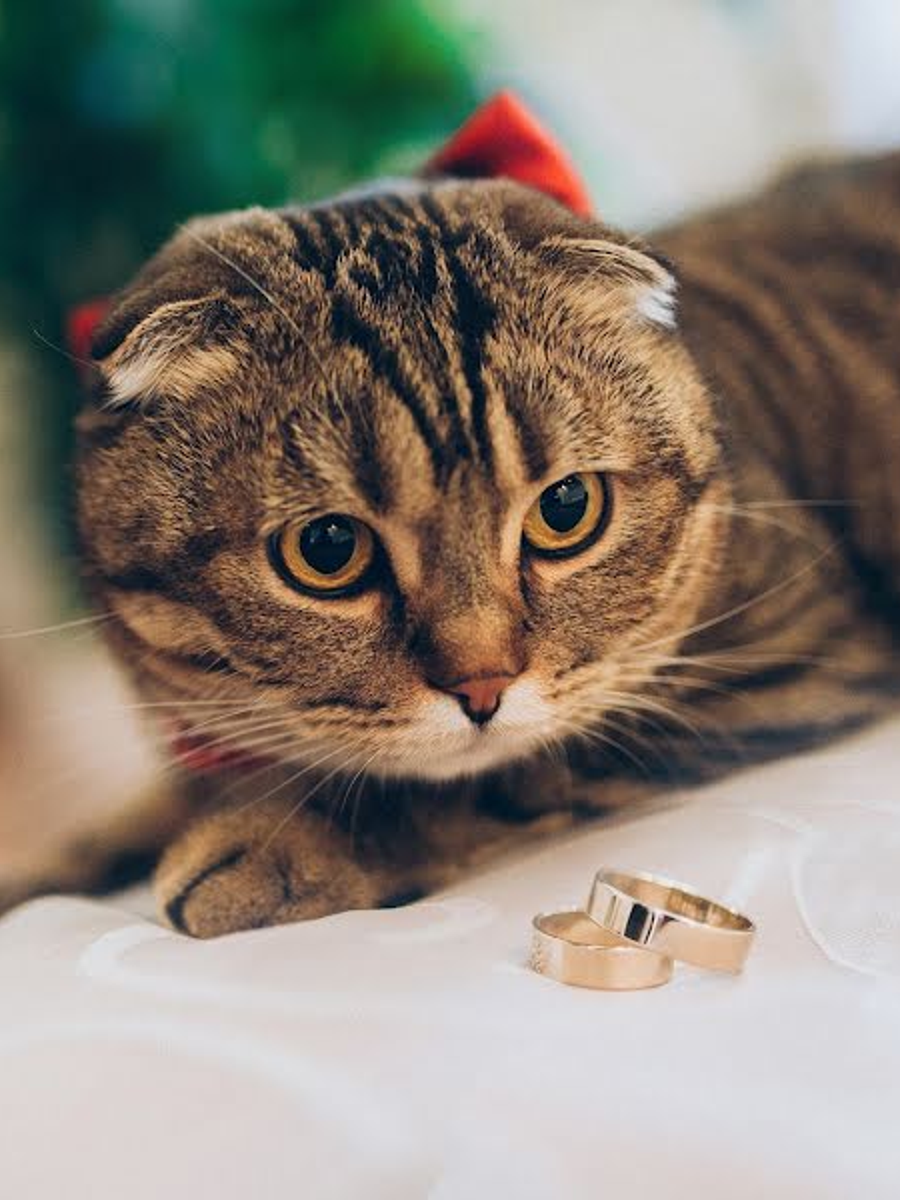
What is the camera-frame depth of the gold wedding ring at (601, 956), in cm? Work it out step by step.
Edge pixels: (533, 920), (663, 985)
True size across the line of sight ≈ 2.1 cm
Apparent size = sqrt((663 - 533)^2 + (985 - 920)^2) = 145 px
Focal length ≈ 1660 px
Depth = focal length * true size / apparent size = 1660 * 2.1 / 145 = 24.0 cm
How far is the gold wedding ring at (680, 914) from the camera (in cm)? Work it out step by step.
Edge pixels: (590, 887), (749, 954)
True size across the line of sight ≈ 2.5 cm
Apparent size = sqrt((749 - 590)^2 + (954 - 887)^2) = 173 px
Depth = focal length * true size / apparent size = 1660 * 2.5 / 173 = 24.0 cm
